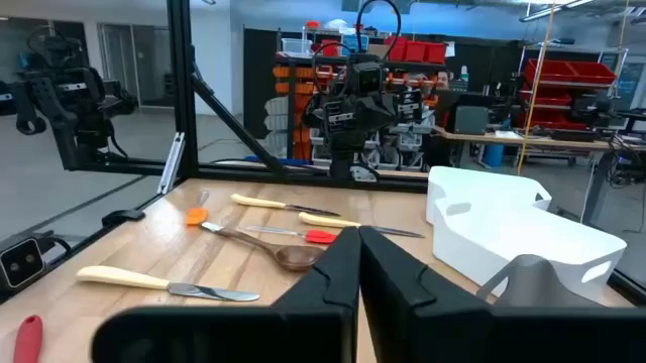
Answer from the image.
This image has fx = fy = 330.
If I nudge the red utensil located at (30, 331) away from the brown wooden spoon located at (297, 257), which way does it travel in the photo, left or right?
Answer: left
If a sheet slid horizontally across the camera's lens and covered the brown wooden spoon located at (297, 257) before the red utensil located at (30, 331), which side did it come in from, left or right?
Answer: right
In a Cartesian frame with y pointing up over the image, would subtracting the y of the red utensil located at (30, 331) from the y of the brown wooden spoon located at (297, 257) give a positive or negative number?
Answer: positive
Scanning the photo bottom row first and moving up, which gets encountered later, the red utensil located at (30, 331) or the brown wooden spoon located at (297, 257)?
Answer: the brown wooden spoon
